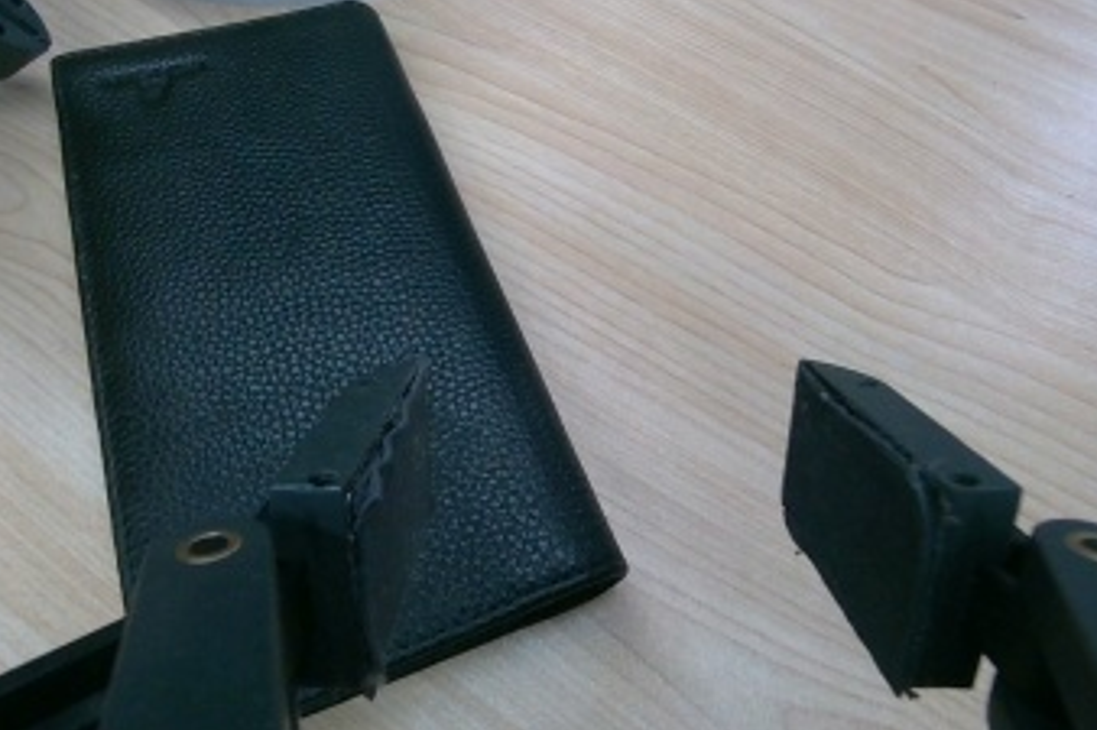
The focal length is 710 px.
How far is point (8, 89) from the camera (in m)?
0.21
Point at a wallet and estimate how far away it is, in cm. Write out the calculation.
Location: (280, 261)
Endpoints: (101, 428), (482, 256)
Apparent size = √((482 - 101)² + (428 - 256)²) = 418 px
Actual size ≈ 9.3 cm
Distance = focal length · actual size / apparent size = 710 · 9.3 / 418 = 15.8 cm
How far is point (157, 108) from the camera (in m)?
0.19
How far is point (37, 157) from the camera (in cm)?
19.9
